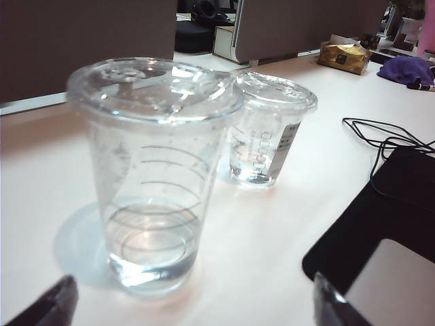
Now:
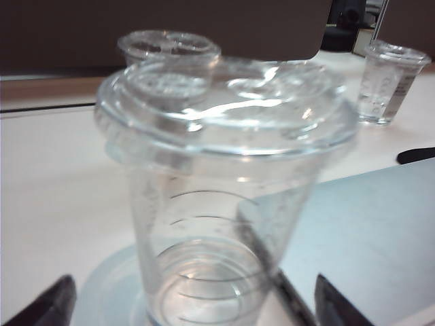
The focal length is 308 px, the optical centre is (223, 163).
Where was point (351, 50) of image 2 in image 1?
[212, 51]
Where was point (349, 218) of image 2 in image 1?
out of view
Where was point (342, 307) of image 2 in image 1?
on the gripper
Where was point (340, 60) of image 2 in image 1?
[201, 66]
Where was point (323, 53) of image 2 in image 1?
[181, 55]
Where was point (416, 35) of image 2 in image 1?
[277, 34]
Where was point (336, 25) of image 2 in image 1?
[190, 19]
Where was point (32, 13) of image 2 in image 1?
out of view
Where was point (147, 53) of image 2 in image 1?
out of view
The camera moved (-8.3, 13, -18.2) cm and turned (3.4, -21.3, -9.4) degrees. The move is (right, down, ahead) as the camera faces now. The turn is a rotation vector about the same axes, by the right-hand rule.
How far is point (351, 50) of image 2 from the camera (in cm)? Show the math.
Match in image 1: (212, 51)
Lens distortion: small
Corrected for the turn = (212, 51) rotated by (-3.4, 21.3, 9.4) degrees = (348, 74)
Disparity in y = 74 - 50 = 24 px
Pixels from centre = 74 - 163 = -89 px
Depth = (focal length * move down - pixels from centre * move ahead) / disparity = (308 * 13 - (-89) * (-18.2)) / 24 = (4004 - 1619.8) / 24 = 2384.2 / 24 = 99.3 cm
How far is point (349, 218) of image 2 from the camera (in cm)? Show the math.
Match in image 1: out of view, so can't triangulate
Depth by eye ≈ 26.2 cm
